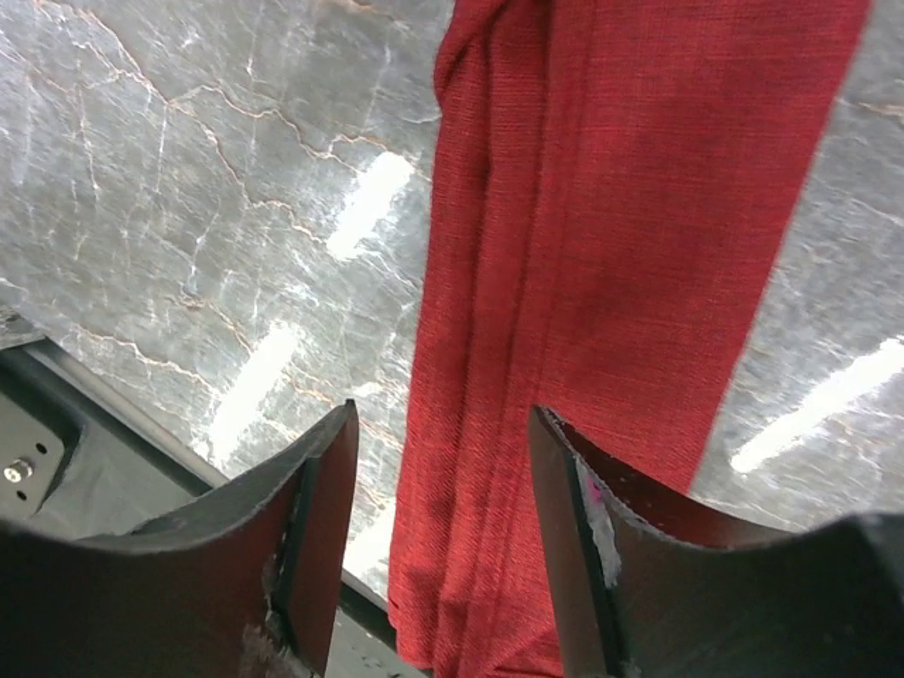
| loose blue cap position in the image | Not visible |
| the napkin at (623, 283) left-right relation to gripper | Right |
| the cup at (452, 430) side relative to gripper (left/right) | Not found |
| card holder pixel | Not in the image |
